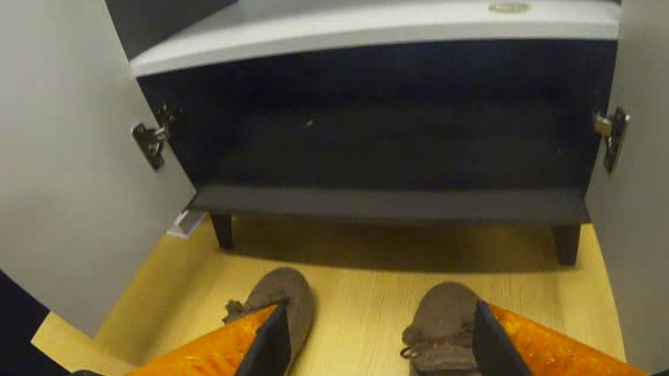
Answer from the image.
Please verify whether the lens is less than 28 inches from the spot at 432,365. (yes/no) yes
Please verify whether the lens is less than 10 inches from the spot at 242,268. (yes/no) no
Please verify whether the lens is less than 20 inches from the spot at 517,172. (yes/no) yes
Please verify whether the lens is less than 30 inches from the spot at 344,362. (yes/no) yes
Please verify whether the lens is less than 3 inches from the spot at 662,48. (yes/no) no
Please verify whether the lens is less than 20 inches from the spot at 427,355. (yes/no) yes
